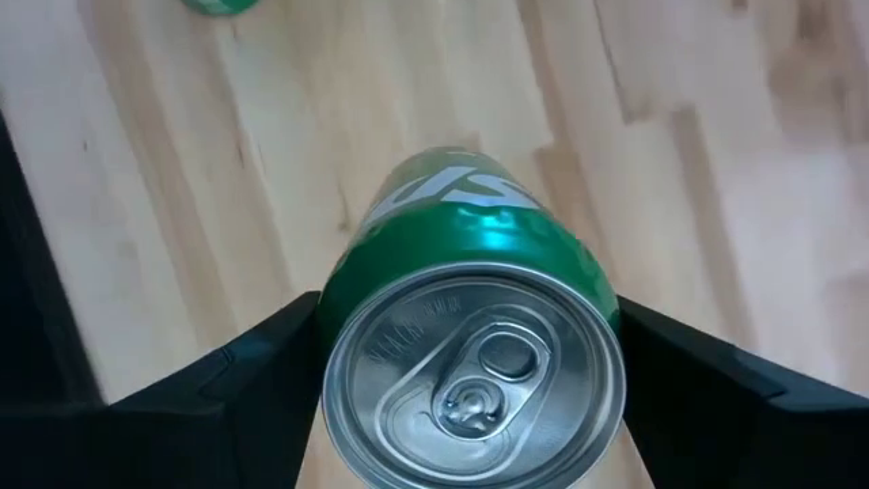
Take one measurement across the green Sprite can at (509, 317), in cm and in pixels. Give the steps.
Real size ≈ 5.9 cm
Endpoints: (318, 317), (618, 317)
Apparent size = 618 − 318 = 300 px
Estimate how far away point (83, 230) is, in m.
0.28
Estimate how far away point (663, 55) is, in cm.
26.2
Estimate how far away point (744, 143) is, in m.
0.27
